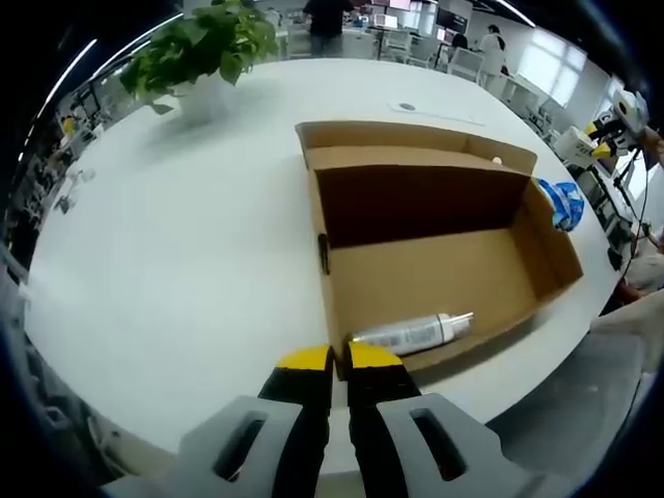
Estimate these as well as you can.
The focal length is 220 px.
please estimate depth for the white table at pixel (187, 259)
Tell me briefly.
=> I'd estimate 0.219 m.
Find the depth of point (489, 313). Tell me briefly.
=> It's roughly 0.199 m from the lens.
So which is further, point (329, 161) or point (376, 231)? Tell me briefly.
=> Looks like point (376, 231).
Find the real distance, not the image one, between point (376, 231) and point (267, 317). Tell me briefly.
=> I'd say 0.148 m.
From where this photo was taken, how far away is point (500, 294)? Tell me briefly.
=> 0.211 m, roughly.
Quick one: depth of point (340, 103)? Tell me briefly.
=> Around 0.419 m.
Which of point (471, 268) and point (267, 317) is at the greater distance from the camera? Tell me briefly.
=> I'd go with point (471, 268).
